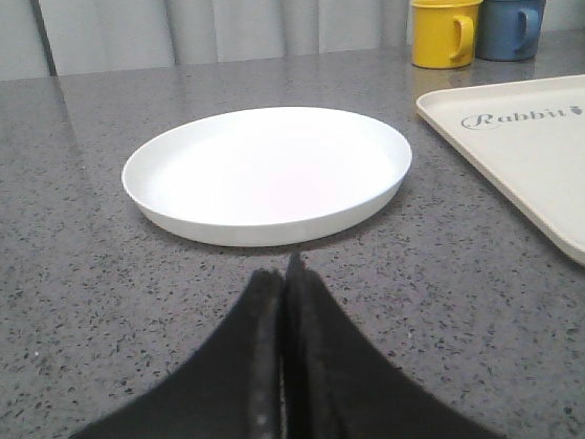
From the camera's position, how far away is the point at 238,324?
3.68 inches

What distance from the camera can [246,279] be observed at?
0.25 meters

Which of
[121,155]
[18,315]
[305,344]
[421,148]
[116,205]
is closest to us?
[305,344]

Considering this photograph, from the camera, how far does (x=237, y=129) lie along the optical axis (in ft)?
1.35

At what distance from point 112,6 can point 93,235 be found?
1.414 ft

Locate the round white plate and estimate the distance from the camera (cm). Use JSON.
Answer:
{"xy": [265, 172], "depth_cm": 35.7}

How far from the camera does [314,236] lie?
0.27 m

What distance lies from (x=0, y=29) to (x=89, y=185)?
39.9 centimetres

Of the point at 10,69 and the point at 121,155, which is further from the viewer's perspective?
the point at 10,69

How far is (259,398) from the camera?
0.07 m

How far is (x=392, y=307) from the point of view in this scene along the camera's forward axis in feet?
0.74

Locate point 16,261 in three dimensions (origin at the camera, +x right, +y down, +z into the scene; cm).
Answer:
(-14.8, 2.2, 27.7)

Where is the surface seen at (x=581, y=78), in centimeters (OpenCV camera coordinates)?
(25.5, -12.5, 45.4)

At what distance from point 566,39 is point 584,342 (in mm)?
589

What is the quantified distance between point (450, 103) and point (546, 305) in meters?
0.27

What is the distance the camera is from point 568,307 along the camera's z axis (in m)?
0.22

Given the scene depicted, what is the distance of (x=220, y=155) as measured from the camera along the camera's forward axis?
38.7cm
